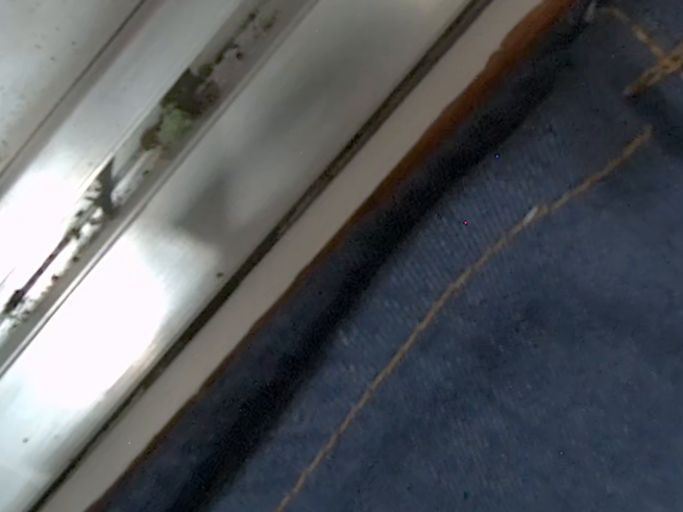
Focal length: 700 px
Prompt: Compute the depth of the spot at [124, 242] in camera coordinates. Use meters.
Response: about 0.134 m

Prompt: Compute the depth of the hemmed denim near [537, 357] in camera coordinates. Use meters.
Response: about 0.126 m

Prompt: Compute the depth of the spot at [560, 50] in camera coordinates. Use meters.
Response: about 0.109 m

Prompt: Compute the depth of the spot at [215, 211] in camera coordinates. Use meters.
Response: about 0.133 m

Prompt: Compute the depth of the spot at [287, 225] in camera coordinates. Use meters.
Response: about 0.135 m

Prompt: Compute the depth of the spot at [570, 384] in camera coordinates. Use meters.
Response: about 0.128 m

